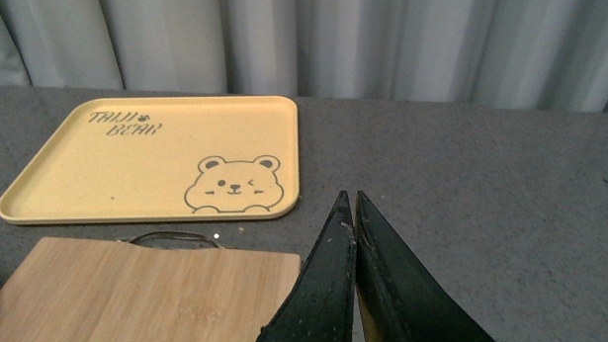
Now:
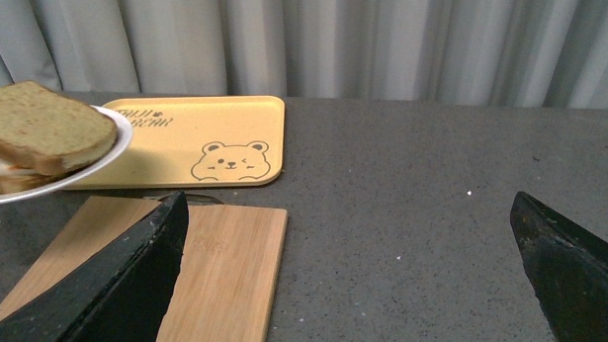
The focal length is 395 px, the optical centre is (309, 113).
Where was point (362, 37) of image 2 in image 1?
[389, 27]
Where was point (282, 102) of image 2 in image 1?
[294, 104]
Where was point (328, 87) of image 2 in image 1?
[347, 86]
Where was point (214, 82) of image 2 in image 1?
[211, 79]
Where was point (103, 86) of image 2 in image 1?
[79, 81]
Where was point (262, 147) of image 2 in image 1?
[272, 164]
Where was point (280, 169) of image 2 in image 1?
[296, 195]
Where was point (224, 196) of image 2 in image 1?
[227, 233]
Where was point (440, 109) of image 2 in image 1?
[480, 113]
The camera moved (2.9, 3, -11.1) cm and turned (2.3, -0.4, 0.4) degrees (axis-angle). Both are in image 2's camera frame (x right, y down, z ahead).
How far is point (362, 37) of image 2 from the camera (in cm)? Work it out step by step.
Same point in image 1: (389, 27)
Lens distortion: small
With the camera's turn undone = (389, 27) rotated by (-2.3, 0.4, -0.4) degrees = (391, 43)
Disparity in x = 391 - 362 = 29 px
Pixels from centre = 391 - 309 = 82 px
Depth = (focal length * move right - pixels from centre * move ahead) / disparity = (395 * 2.9 - 82 * (-11.1)) / 29 = (1145.5 - (-910.2)) / 29 = 2055.7 / 29 = 70.9 cm
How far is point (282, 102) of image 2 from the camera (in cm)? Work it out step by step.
Same point in image 1: (294, 104)
Lens distortion: small
With the camera's turn undone = (294, 104) rotated by (-2.3, 0.4, -0.4) degrees = (297, 120)
Disparity in y = 120 - 102 = 18 px
Pixels from centre = 120 - 113 = 7 px
Depth = (focal length * move down - pixels from centre * move ahead) / disparity = (395 * 3 - 7 * (-11.1)) / 18 = (1185 - (-77.7)) / 18 = 1262.7 / 18 = 70.2 cm
